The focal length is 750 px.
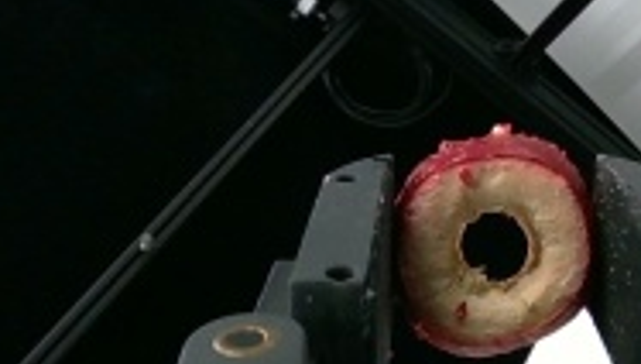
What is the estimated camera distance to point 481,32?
146.2cm

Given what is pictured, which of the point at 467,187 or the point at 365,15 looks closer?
the point at 467,187

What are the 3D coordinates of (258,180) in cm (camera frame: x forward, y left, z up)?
(138.8, 10.5, 0.3)

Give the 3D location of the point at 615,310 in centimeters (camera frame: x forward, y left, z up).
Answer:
(9.3, -3.9, -1.7)

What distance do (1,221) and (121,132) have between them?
236 mm

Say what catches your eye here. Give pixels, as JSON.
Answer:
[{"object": "ring-shaped fruit slice", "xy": [495, 245]}]

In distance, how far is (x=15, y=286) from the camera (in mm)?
1241

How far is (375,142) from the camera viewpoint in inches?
58.08

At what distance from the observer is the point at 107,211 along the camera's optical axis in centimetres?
130.9

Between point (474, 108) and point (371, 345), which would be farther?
point (474, 108)

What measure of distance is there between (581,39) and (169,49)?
0.908 meters

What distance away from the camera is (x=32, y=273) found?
125.3cm

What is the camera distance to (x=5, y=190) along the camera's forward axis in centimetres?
127.8

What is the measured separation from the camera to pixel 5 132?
1303 millimetres

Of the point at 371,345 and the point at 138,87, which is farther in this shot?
the point at 138,87

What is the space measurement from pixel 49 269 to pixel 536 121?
0.903 m

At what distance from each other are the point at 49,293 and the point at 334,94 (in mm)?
610

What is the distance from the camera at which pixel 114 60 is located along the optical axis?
1.390 m
